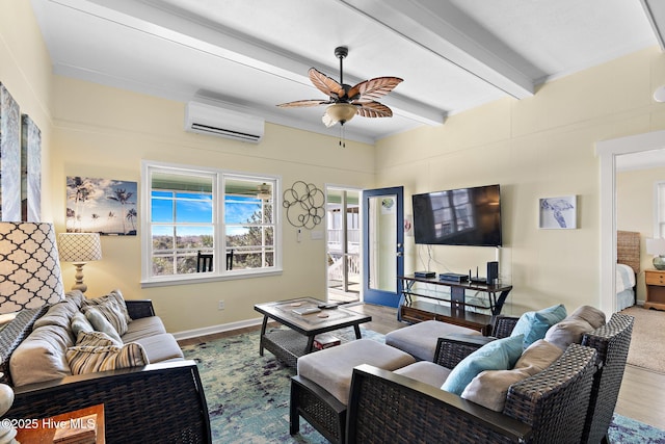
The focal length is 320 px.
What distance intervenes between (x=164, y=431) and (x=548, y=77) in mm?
4648

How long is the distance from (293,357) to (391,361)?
0.96m

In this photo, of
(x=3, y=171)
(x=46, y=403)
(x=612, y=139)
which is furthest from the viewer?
(x=612, y=139)

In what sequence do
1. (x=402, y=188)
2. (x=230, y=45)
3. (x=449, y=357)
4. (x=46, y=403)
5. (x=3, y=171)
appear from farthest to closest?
(x=402, y=188) → (x=230, y=45) → (x=449, y=357) → (x=3, y=171) → (x=46, y=403)

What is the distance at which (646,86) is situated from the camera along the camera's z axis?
3.05 meters

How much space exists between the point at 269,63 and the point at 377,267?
3814mm

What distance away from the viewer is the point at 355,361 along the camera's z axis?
2.07m

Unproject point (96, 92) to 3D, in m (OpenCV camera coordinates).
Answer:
(-2.49, -1.37, 3.42)

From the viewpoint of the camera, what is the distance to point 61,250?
2.93 m

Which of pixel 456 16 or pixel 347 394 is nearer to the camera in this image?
pixel 347 394

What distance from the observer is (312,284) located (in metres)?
5.02

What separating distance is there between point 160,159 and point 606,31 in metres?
4.57

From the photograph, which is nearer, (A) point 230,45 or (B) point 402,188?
(A) point 230,45

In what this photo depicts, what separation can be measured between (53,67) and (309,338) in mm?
3568

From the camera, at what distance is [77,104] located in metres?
3.32

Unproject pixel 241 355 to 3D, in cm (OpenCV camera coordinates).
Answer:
(-93, 136, 332)

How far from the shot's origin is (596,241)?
3354 mm

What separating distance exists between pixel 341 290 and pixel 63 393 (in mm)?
5685

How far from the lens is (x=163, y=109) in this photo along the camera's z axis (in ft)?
12.5

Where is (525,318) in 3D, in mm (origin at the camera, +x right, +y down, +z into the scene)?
(1158, 581, 1951)

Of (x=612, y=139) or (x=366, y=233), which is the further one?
(x=366, y=233)

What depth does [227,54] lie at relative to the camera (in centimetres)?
283

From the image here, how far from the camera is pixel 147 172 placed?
3721mm
